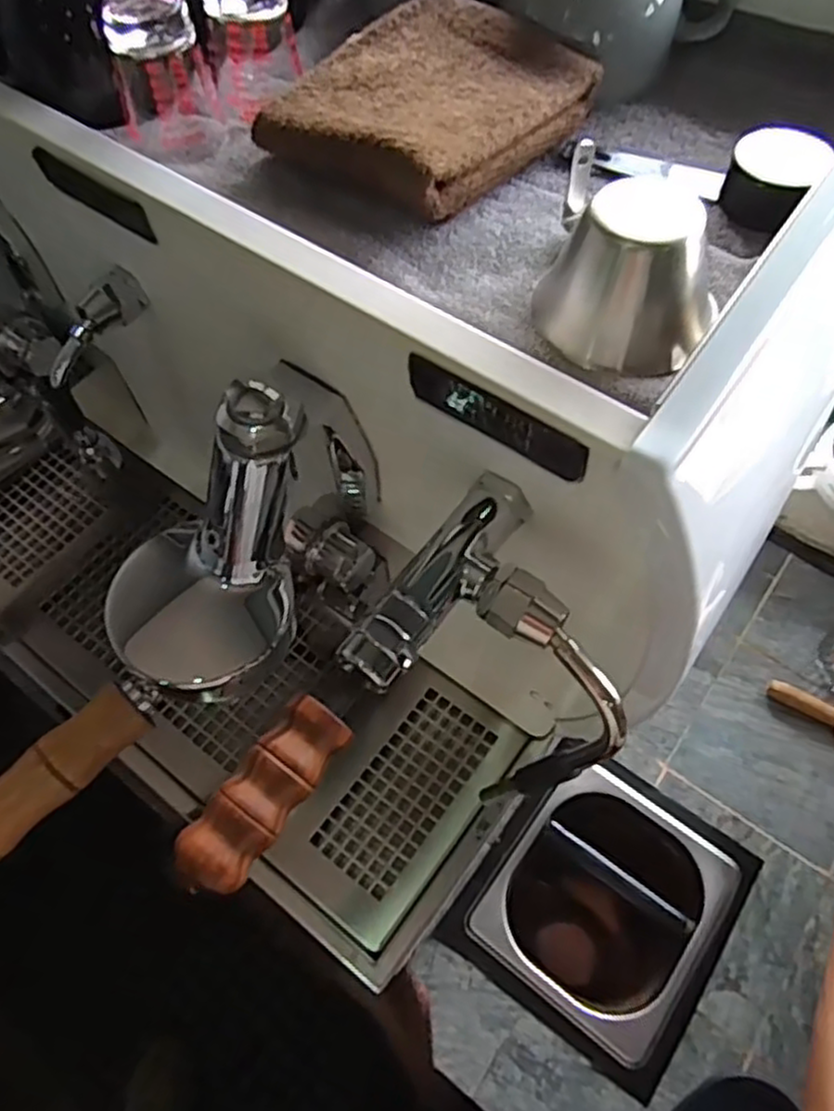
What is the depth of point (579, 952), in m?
0.572
